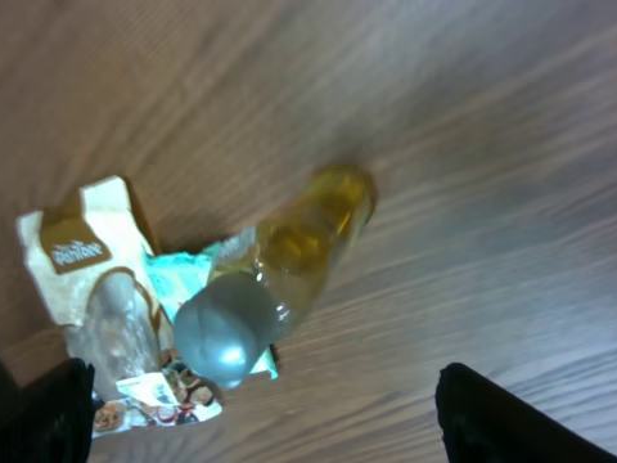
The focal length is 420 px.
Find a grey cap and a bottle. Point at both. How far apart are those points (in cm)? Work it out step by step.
Grey cap: pixel (226, 317), depth ≈ 12.7 cm
Bottle: pixel (275, 261), depth ≈ 15.0 cm
Gap across the image ≈ 2.1 cm
Depth gap = 15.0 − 12.7 = 2.3 cm
Distance = √(gap across the image² + depth gap²) = √(2.1² + 2.3²) = 3.1 cm
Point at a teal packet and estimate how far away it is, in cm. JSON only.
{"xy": [179, 270], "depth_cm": 29.9}
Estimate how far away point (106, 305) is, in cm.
36.8
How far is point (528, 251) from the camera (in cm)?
24.0
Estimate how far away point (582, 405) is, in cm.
25.7
